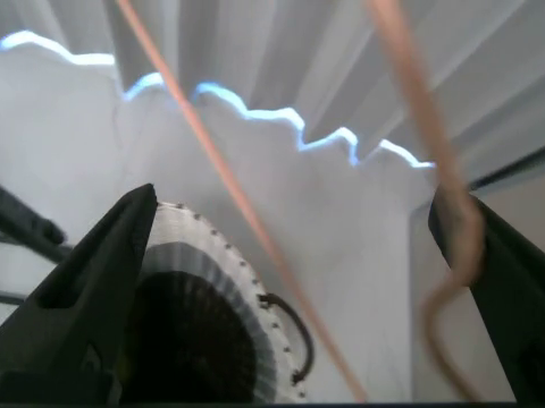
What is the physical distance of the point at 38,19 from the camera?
100.7cm

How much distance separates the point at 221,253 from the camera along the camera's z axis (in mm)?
641

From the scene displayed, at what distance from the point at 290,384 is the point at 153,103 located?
903 mm

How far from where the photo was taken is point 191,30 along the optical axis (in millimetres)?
876

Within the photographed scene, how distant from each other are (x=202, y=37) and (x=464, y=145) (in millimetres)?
855

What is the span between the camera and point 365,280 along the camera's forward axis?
1.119m

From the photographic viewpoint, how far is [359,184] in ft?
3.990

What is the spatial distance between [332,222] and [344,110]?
34.3 cm

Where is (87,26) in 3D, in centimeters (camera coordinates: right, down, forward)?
(-51.2, -49.3, 99.8)

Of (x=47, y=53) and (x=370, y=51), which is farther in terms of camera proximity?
(x=47, y=53)

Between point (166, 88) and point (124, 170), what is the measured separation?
0.301m

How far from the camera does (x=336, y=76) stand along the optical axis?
912 millimetres

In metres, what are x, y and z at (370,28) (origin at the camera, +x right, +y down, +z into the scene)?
(0.204, -0.364, 0.759)

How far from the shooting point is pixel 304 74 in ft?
3.328

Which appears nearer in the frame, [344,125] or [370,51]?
[370,51]

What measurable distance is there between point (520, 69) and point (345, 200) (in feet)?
1.862

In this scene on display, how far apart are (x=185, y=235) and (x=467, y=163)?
3.246 feet

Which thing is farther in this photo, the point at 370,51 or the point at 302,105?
the point at 302,105

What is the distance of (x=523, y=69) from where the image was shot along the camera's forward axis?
809 millimetres

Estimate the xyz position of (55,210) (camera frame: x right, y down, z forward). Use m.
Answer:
(-0.587, 0.017, 0.972)

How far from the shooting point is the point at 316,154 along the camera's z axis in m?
1.210
